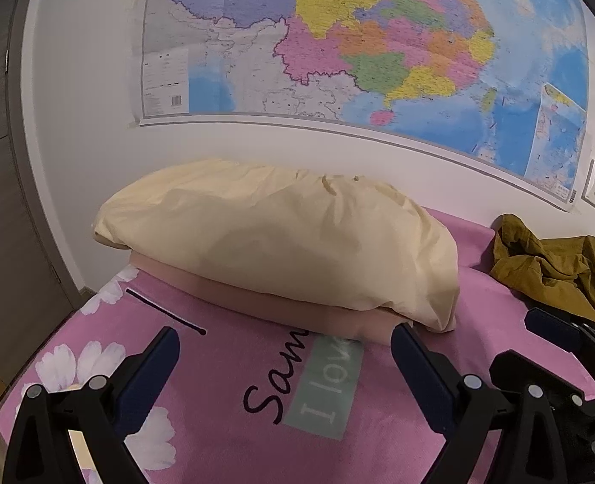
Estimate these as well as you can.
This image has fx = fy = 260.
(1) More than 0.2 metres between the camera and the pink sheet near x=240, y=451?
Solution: no
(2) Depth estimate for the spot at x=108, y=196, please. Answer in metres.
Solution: ~0.577 metres
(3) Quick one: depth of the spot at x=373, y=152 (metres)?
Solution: ~0.379 metres
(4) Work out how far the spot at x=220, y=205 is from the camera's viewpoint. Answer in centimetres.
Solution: ~26.5 centimetres
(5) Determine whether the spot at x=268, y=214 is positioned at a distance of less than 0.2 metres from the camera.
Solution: no
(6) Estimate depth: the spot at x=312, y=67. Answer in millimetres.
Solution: ~331 millimetres
